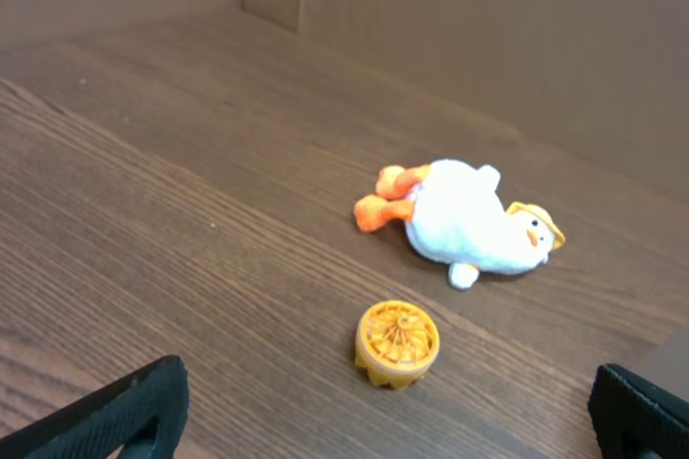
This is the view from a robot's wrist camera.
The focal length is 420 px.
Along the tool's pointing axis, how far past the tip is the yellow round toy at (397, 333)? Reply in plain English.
In the pointing direction, the distance still to close between the jaws and the yellow round toy at (397, 333) is 12.7 cm.

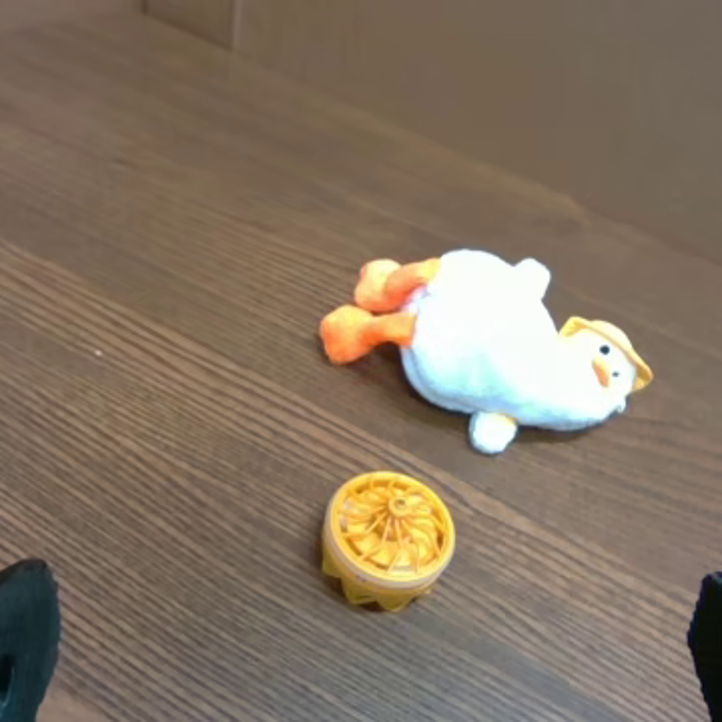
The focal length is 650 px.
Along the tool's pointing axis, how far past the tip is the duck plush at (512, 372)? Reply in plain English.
In the pointing direction, the distance still to close between the jaws and the duck plush at (512, 372) is 20.6 cm.

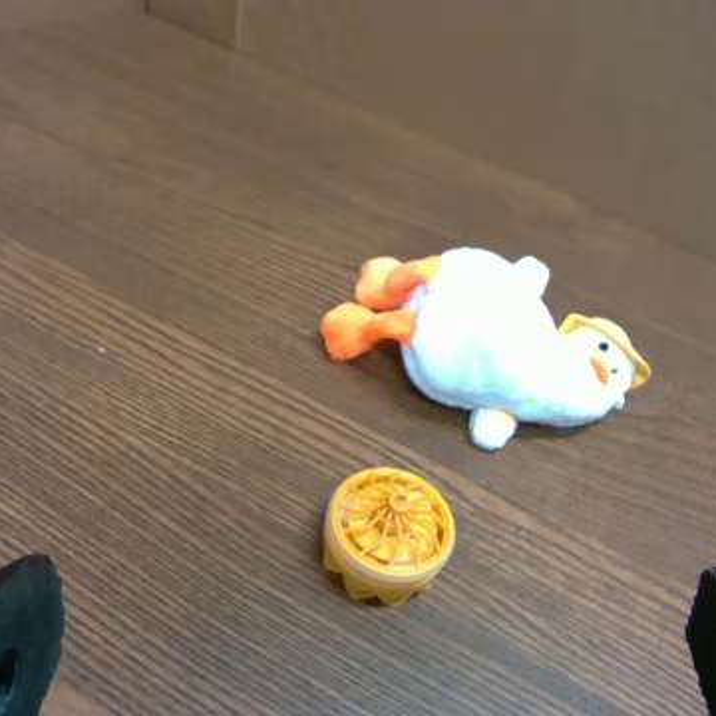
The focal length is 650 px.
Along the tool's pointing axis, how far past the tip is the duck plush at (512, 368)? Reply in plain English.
In the pointing direction, the distance still to close between the jaws and the duck plush at (512, 368) is 20.6 cm.

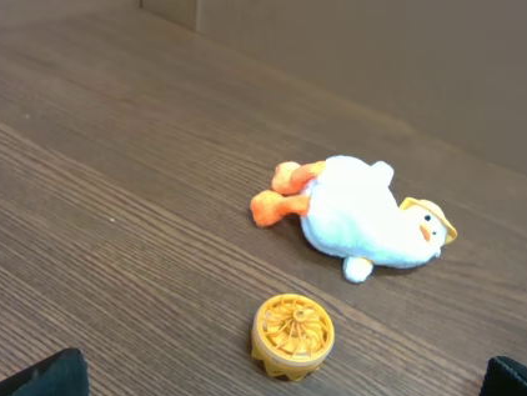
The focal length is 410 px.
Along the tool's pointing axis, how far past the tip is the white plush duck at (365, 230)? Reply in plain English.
In the pointing direction, the distance still to close between the jaws and the white plush duck at (365, 230) is 20.5 cm.

